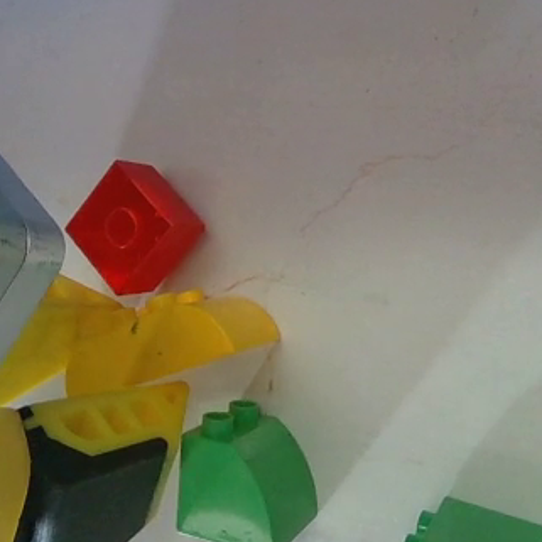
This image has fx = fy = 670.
Which side of the green curved lego at <247, 492>, left or right from the camera's view, can a gripper come in from sideways with no risk of bumping the red lego at <134, 227>? Answer: right
In a horizontally mirrored copy of this shot, the red lego at <134, 227> sits on which side of the green curved lego at <247, 492>, right or left? Answer: right
